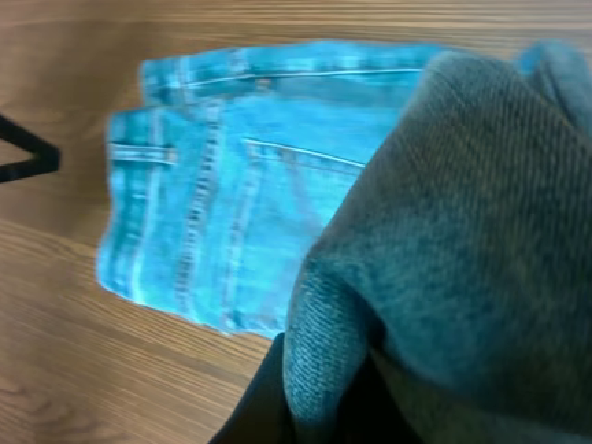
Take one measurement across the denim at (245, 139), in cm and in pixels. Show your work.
Real size ≈ 23.4 cm
Endpoints: (150, 306), (300, 43)
Size in pixels = √((300 − 150)² + (306 − 43)²) = 303 px
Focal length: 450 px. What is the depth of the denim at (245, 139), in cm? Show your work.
Distance = focal length × real size / size in pixels = 450 × 23.4 / 303 = 34.8 cm
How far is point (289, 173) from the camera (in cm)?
32.4
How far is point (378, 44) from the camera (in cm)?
32.5
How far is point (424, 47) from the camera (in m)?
0.311
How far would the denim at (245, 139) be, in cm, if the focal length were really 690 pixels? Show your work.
Distance = focal length × real size / size in pixels = 690 × 23.4 / 303 = 53.3 cm
